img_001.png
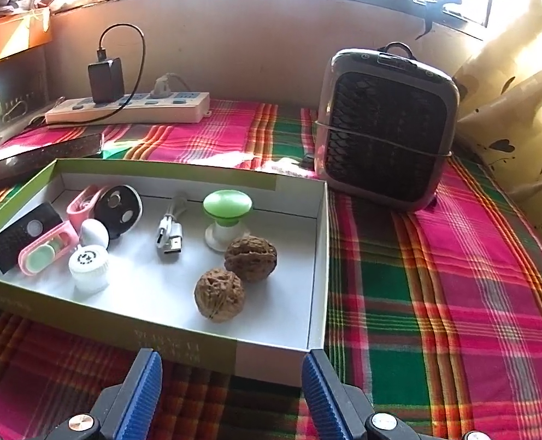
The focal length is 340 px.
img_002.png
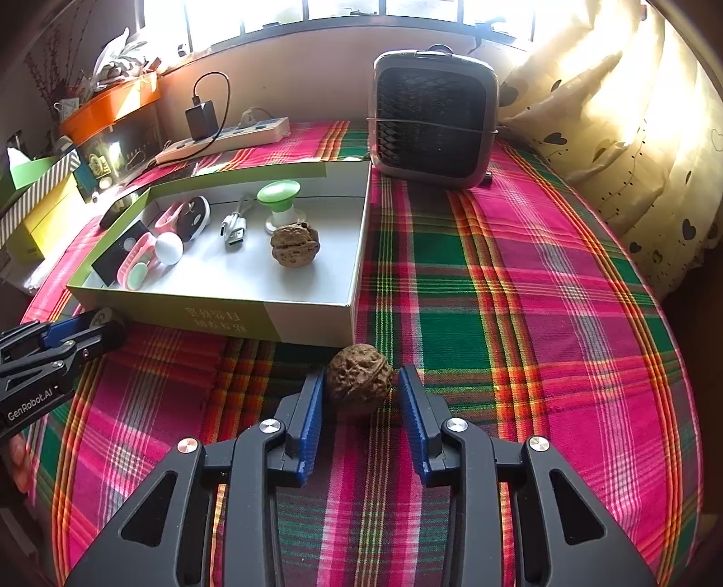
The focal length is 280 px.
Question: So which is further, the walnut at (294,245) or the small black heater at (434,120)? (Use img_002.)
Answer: The small black heater is the farther one.

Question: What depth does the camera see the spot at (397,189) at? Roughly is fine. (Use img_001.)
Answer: Maybe 11 in.

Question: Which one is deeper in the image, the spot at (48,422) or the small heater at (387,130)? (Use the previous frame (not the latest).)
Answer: The small heater at (387,130) sits farther back.

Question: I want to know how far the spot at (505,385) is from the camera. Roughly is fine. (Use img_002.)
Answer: Close to 5 in.

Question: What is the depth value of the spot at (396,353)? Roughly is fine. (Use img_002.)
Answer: It's 5 in away.

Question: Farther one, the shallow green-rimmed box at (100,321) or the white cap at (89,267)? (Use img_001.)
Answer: The white cap, by depth.

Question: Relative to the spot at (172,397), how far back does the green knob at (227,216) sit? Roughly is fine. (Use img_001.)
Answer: The green knob at (227,216) is farther by 3 in.

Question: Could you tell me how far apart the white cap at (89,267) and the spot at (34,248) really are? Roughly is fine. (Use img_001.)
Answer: Estimated: 2 in.

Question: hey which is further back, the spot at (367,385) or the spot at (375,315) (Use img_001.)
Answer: The spot at (375,315).

